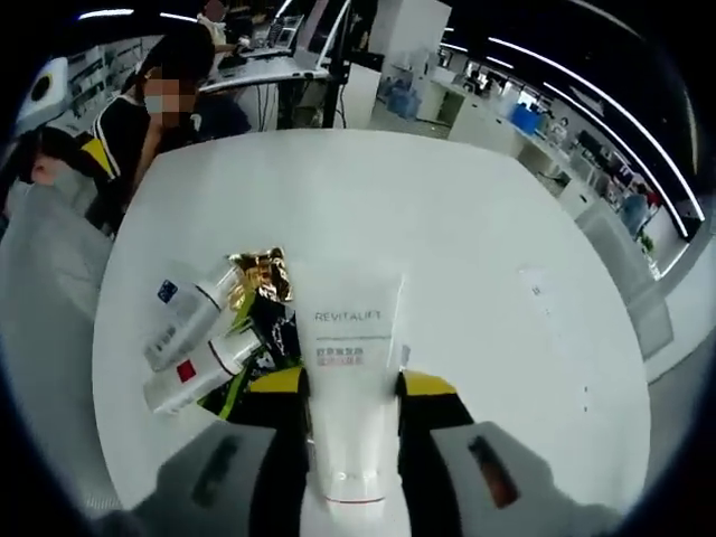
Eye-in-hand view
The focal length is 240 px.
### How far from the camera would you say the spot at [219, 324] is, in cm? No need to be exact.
18 cm

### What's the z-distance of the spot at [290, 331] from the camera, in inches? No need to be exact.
8 in

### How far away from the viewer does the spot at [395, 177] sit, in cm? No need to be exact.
38 cm

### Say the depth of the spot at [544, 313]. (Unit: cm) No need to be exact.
27 cm

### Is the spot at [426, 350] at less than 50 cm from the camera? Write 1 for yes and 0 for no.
1

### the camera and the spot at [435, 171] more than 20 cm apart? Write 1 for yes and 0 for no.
1

